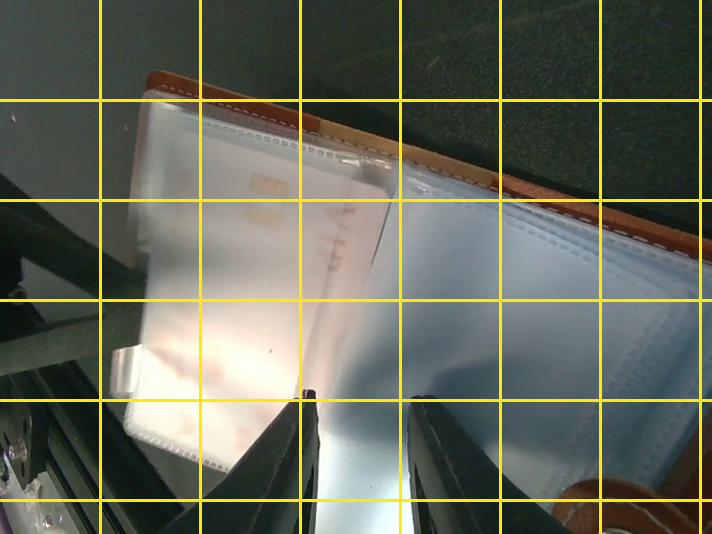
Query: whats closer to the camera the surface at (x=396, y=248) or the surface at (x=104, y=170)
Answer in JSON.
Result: {"value": "surface at (x=396, y=248)"}
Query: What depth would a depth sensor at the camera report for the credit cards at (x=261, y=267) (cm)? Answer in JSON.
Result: {"value_cm": 10.4}
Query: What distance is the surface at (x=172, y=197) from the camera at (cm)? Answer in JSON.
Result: {"value_cm": 10.7}
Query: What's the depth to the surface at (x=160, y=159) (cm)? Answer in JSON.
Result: {"value_cm": 10.5}
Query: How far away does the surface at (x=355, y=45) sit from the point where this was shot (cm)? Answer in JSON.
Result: {"value_cm": 10.7}
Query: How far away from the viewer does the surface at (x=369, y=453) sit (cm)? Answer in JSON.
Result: {"value_cm": 10.2}
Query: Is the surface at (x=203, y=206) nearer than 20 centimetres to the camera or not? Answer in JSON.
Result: {"value": true}
